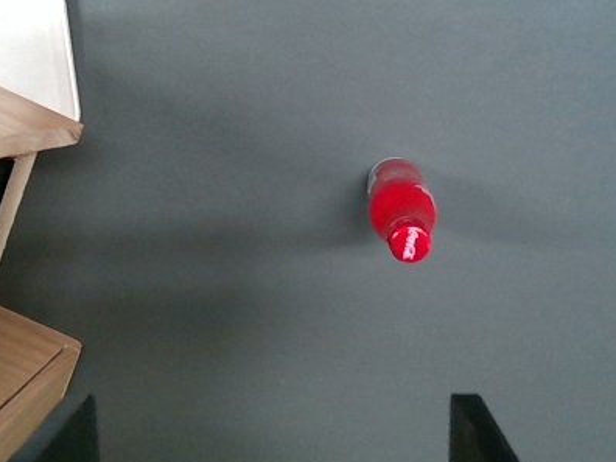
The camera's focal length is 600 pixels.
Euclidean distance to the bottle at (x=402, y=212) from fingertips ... 282 mm
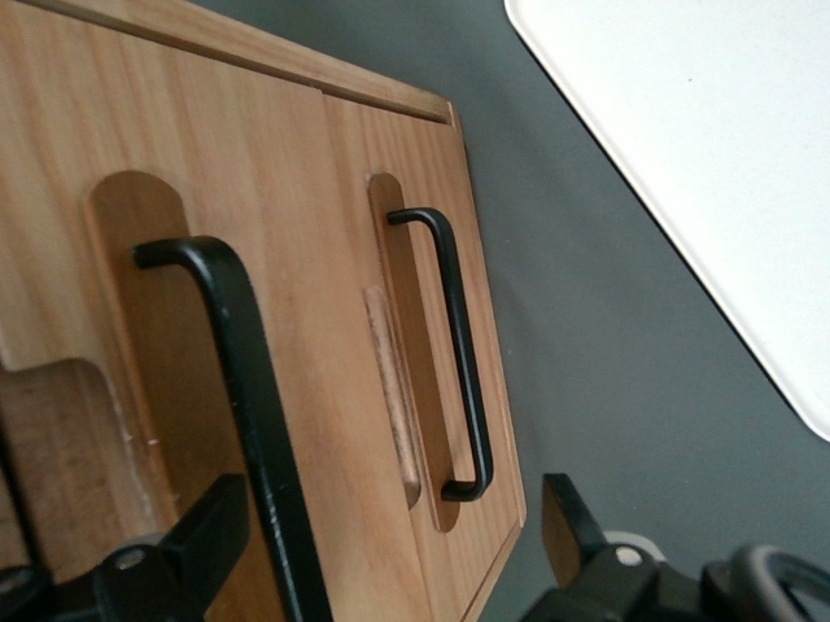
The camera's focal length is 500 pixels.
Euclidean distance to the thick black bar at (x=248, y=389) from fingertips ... 53 mm
